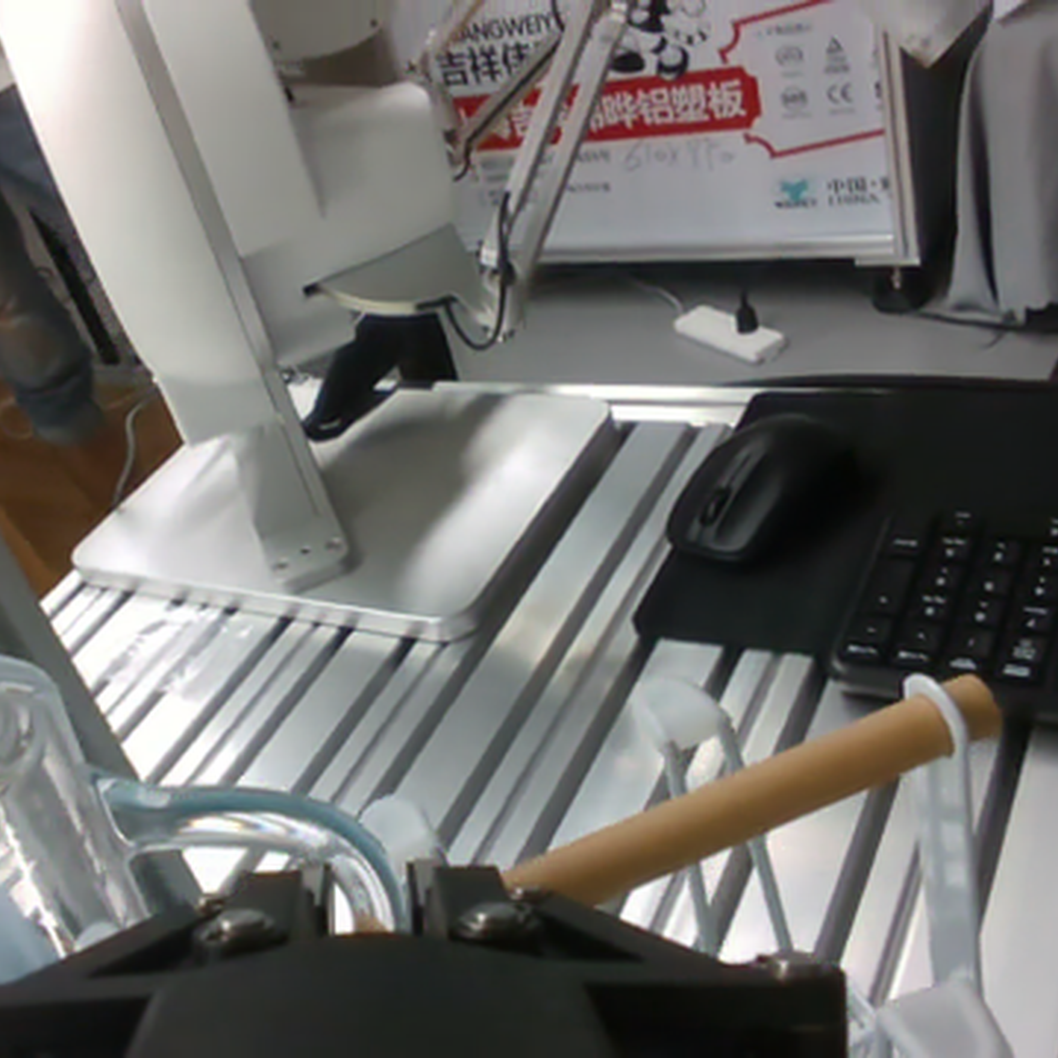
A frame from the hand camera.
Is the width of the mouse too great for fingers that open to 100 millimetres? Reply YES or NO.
NO
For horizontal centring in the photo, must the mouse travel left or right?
left
